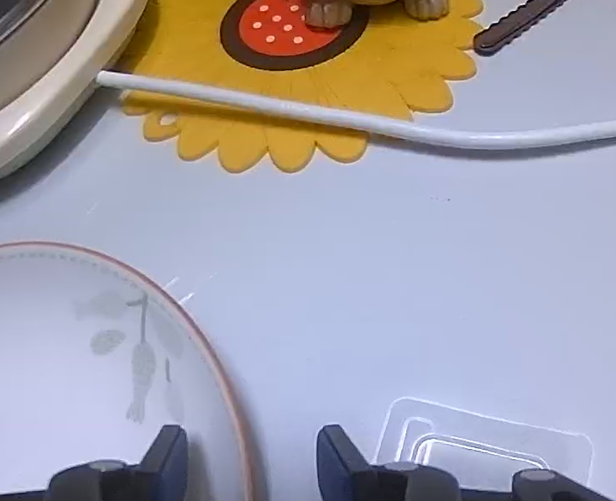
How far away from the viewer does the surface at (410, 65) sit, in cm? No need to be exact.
26cm
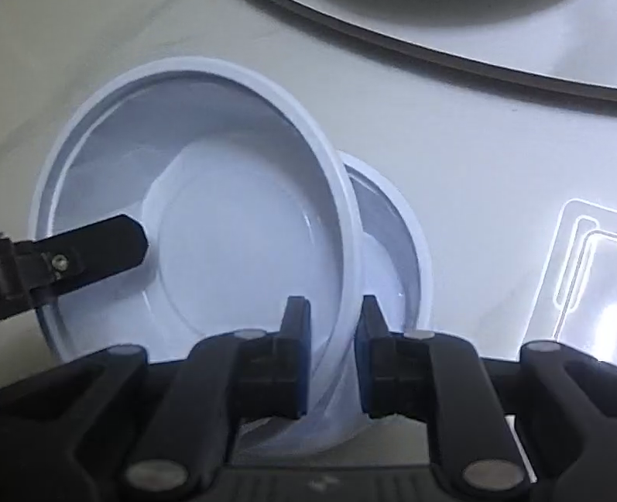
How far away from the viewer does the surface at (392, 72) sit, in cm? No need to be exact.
27cm
